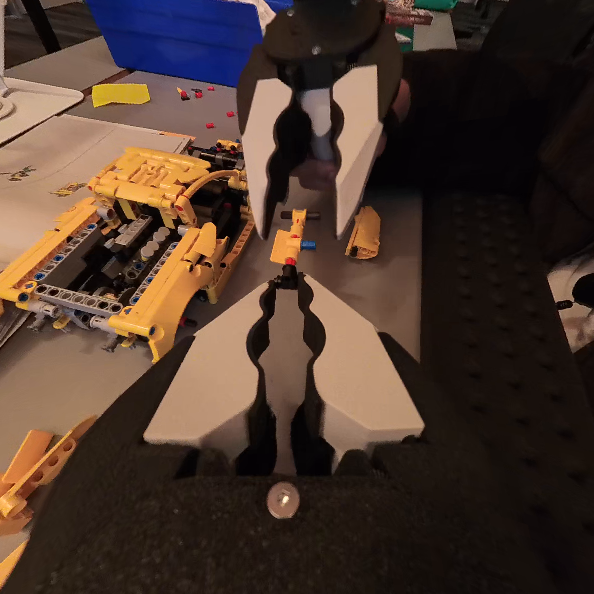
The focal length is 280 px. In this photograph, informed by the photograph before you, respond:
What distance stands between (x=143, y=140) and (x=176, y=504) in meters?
0.42

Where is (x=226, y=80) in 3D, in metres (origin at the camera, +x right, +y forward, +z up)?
(-0.121, 0.475, 0.359)

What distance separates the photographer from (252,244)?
0.26 metres

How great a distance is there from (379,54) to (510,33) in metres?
1.28

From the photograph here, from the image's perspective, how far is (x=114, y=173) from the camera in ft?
0.64

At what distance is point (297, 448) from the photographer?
159mm

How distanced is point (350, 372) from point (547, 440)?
6.10 inches

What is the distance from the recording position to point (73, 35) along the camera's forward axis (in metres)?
2.50

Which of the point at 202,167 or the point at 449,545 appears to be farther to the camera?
the point at 202,167

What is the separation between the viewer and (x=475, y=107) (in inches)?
10.42

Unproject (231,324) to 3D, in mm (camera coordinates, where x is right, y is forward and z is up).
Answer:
(-24, 98, -10)

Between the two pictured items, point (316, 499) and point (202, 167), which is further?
point (202, 167)

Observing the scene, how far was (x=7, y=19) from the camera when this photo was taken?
2.73 metres

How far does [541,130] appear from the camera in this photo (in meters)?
0.26

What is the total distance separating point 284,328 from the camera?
20.8 cm

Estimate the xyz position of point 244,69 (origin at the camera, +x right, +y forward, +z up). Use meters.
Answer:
(-0.035, 0.183, 0.145)

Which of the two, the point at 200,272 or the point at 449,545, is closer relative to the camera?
the point at 449,545

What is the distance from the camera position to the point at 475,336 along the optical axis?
194 millimetres

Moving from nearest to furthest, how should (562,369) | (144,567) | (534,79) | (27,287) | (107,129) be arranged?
1. (144,567)
2. (27,287)
3. (562,369)
4. (534,79)
5. (107,129)

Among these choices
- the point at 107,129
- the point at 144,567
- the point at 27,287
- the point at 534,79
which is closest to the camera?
the point at 144,567

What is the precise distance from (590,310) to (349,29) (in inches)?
10.10

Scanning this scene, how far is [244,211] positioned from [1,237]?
18.5 centimetres

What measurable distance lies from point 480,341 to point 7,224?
0.36 meters
